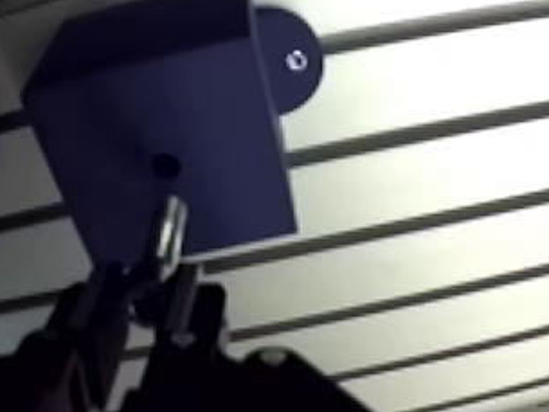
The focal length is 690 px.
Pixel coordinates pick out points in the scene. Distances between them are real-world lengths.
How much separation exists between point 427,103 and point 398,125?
16 millimetres

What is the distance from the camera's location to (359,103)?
11.43 inches

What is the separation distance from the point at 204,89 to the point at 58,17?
0.301 ft

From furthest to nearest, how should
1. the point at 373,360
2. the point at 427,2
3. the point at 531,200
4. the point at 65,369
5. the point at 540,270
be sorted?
the point at 373,360, the point at 540,270, the point at 531,200, the point at 427,2, the point at 65,369

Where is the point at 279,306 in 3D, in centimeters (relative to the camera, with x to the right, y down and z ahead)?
(0.3, 5.2, 35.3)

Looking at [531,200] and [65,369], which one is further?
[531,200]

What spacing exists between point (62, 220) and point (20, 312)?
0.066 metres

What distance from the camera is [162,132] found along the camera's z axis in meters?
0.213

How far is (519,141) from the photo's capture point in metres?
0.306

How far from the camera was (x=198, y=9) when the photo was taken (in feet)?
0.744

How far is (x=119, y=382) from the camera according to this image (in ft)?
1.186

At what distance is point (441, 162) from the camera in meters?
0.310

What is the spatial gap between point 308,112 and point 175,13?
0.270ft

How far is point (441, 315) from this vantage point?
367 mm

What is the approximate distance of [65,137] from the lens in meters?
0.211

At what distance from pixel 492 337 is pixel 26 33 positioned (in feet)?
0.969

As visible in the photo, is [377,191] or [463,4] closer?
[463,4]

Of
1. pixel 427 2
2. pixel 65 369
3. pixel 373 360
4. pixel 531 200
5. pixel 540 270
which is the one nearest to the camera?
pixel 65 369

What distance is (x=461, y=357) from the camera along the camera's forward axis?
0.389 meters

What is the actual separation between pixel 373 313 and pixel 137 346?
12.7 cm

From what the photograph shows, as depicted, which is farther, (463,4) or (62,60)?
(463,4)

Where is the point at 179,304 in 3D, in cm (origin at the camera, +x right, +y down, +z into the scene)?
(-2.1, 2.2, 15.2)

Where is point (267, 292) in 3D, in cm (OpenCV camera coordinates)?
(-0.4, 4.3, 34.7)
